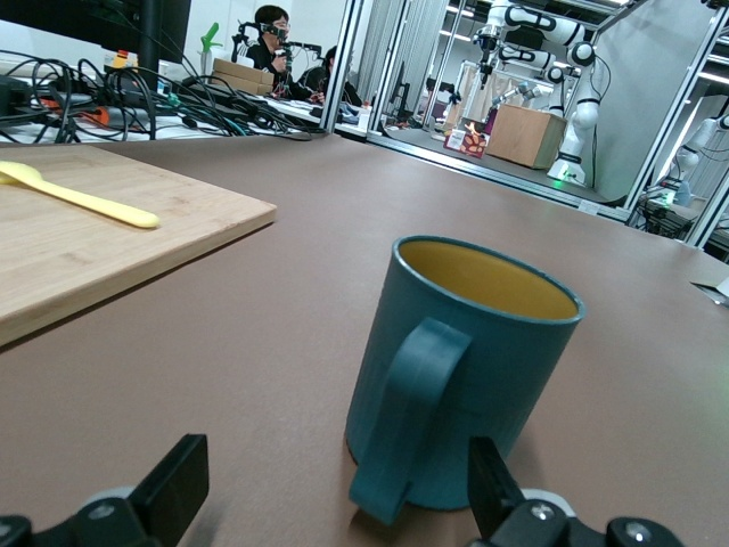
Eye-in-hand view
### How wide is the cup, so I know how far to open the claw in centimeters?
6.8

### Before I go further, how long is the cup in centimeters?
11.2

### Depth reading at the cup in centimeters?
14.0

